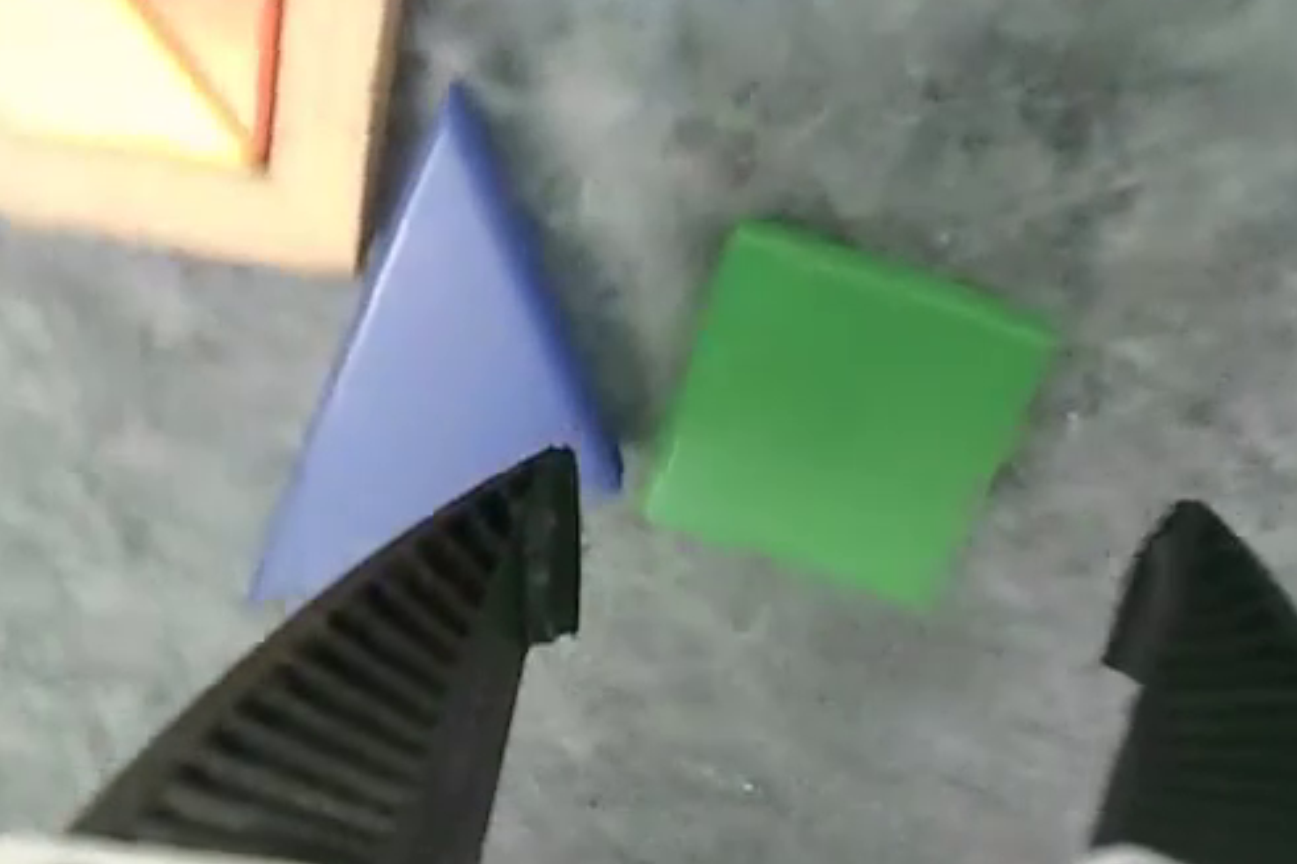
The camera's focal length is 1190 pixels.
Operator: How far should the jaws open to grab the green square? Measure in centimeters. Number only.
Robot: 3.6
Operator: Please report the distance between the lens and the green square. Measure in centimeters. Number only.
Robot: 13.0
Operator: Can you tell how far the violet triangle is from the camera? Measure in centimeters. Number only.
Robot: 13.0
